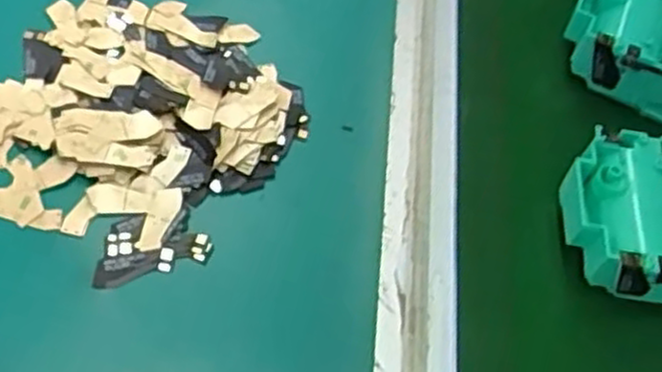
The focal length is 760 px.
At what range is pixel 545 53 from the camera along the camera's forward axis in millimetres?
479

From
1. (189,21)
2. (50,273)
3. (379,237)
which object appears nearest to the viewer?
(50,273)

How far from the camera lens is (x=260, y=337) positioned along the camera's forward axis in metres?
0.337

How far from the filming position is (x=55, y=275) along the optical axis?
1.094 feet

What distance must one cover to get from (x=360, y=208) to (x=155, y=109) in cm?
11.2

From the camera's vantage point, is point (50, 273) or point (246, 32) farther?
point (246, 32)

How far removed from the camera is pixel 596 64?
421 mm

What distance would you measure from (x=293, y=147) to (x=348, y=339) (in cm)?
10.4

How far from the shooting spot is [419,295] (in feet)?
1.161

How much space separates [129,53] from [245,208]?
0.350 feet

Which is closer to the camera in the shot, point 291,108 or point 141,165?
point 141,165

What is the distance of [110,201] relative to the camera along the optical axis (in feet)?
1.158

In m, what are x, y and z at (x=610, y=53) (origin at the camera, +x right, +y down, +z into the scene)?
(0.149, -0.071, 0.414)

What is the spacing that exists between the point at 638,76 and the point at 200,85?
0.775 feet

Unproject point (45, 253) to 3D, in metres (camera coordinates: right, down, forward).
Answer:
(-0.128, 0.031, 0.336)

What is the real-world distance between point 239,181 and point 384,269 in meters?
0.081

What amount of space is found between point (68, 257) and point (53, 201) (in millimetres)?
30

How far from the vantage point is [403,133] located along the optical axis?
15.83 inches

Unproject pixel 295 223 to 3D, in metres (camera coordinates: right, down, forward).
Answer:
(-0.017, 0.018, 0.368)

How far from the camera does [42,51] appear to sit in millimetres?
392

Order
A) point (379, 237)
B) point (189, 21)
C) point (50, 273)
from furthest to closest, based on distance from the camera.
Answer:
point (189, 21) > point (379, 237) > point (50, 273)

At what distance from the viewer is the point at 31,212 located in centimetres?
34.4

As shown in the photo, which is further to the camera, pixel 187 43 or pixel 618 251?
pixel 187 43
